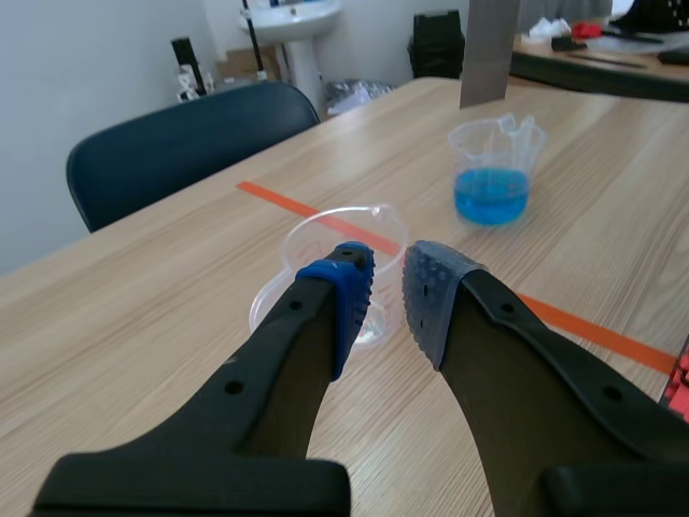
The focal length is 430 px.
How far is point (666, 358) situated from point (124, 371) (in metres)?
0.42

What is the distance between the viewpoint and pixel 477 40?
324 mm

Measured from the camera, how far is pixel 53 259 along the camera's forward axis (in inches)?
20.03

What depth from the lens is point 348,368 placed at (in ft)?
1.07

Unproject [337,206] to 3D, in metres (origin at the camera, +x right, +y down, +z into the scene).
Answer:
(-0.013, -0.074, 0.526)

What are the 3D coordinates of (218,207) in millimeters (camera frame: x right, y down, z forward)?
(-173, -78, 561)

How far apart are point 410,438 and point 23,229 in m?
1.72

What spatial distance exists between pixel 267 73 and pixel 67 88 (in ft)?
4.01

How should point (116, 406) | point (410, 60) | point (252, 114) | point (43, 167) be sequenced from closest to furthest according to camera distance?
point (116, 406) < point (252, 114) < point (43, 167) < point (410, 60)

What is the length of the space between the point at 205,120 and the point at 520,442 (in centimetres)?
75.2

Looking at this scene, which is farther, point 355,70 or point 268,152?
point 355,70

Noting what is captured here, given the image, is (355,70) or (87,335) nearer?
(87,335)

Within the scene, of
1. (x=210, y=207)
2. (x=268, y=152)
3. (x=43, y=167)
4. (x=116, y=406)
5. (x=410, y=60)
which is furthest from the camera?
(x=410, y=60)

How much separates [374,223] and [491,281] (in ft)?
0.73

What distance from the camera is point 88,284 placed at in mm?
456

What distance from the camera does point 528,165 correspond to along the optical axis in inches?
16.06

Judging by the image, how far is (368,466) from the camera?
0.26 m

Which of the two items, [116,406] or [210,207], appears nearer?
[116,406]

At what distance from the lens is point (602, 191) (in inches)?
18.98

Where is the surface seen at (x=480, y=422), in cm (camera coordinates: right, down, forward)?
(3.7, 4.4, 11.9)

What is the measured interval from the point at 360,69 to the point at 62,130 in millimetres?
1662

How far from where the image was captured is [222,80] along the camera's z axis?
2431 millimetres

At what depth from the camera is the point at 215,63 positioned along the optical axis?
2327 mm
